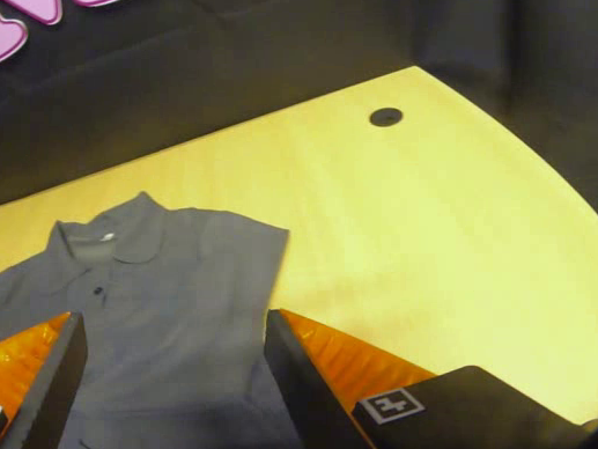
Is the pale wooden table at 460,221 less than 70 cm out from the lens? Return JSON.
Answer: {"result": true}
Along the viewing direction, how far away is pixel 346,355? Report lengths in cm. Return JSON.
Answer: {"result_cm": 12.1}
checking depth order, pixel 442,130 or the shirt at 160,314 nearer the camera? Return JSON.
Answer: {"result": "shirt at 160,314"}
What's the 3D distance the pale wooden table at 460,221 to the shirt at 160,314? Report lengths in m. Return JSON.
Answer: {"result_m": 0.333}
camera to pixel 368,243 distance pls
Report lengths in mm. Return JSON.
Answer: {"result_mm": 392}
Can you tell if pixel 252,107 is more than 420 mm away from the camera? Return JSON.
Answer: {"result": true}
